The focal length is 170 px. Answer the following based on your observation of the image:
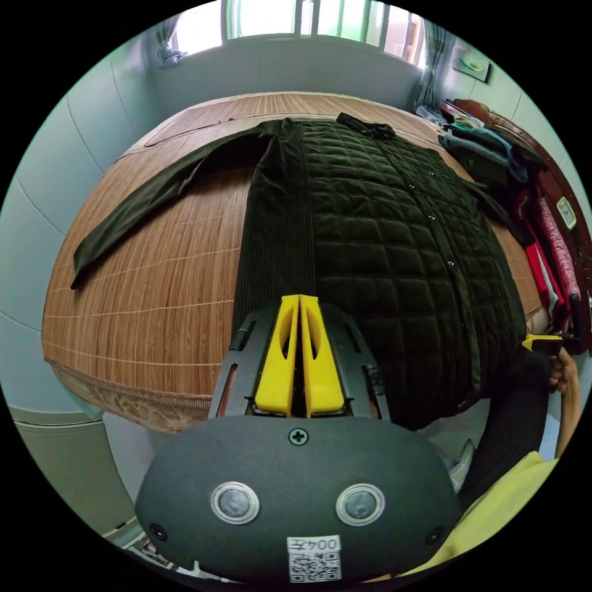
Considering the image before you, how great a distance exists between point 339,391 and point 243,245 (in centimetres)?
16.2

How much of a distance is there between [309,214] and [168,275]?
194 mm

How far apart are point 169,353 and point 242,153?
35.2cm

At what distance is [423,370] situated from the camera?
0.146m

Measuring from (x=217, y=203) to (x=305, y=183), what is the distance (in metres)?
0.136

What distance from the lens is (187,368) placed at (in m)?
0.149

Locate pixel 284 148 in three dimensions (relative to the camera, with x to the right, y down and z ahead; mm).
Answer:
(-24, -284, 250)

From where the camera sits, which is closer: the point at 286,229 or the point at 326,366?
the point at 326,366

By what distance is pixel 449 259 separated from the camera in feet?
0.629

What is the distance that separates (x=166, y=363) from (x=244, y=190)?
0.863 feet

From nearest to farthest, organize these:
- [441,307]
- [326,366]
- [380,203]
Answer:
[326,366]
[441,307]
[380,203]

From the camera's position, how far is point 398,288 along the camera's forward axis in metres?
0.173

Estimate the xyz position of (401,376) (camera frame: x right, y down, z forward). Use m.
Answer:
(0.103, 0.074, 0.144)

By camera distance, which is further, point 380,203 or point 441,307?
point 380,203

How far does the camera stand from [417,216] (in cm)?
21.6

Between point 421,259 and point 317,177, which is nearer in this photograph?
point 421,259

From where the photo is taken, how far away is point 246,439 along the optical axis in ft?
0.144

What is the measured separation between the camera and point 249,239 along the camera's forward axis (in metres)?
0.175

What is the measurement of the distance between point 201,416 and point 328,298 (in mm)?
181

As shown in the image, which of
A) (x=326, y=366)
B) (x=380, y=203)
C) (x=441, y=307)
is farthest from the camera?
(x=380, y=203)

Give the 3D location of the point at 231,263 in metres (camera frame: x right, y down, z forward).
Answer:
(-0.077, -0.044, 0.190)

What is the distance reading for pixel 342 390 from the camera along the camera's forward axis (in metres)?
0.066

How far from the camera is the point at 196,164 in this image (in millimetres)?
240
